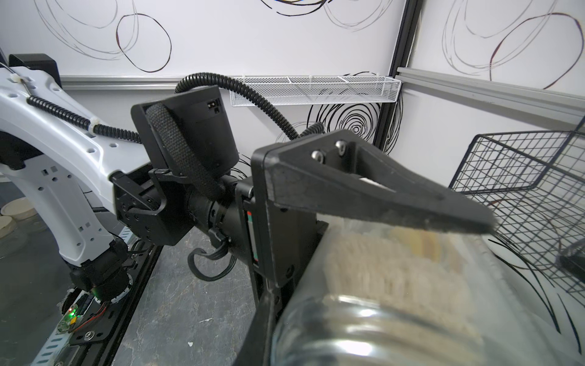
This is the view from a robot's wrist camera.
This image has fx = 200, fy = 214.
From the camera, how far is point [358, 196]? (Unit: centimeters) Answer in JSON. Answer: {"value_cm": 7.7}
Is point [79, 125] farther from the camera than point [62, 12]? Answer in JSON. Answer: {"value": false}
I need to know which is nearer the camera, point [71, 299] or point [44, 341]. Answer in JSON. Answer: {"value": "point [44, 341]"}
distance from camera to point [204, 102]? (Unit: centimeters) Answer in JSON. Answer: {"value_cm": 14.1}
